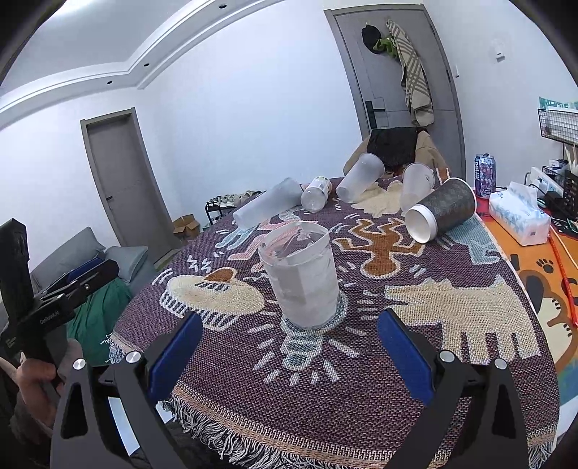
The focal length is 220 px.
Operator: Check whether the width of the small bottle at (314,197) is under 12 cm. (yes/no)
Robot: yes
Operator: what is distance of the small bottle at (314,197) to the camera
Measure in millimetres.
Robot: around 538 mm
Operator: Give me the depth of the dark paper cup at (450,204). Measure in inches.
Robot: around 11.2 in
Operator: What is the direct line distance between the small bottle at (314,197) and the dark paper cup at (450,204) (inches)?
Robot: around 12.9 in
